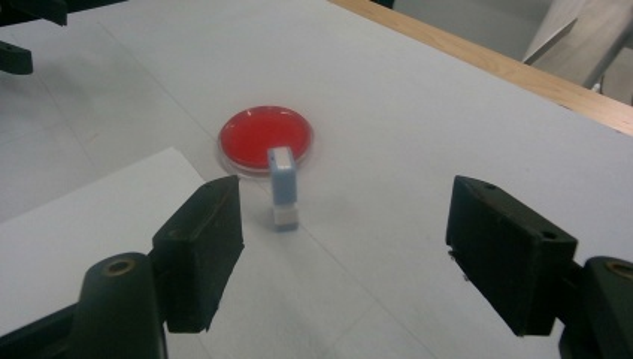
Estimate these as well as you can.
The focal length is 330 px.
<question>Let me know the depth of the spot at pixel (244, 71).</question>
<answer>It's 36.5 cm away.</answer>
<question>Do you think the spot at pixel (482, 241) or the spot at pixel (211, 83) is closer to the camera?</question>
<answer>The spot at pixel (482, 241), I think.</answer>
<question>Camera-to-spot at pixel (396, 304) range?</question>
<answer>The spot at pixel (396, 304) sits about 19.6 cm away.</answer>
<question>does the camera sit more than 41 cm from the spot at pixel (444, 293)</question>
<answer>No</answer>
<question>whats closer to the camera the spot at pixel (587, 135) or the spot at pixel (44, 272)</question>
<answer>The spot at pixel (44, 272) is closer to the camera.</answer>
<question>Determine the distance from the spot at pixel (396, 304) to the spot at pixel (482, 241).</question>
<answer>Around 12.6 cm.</answer>
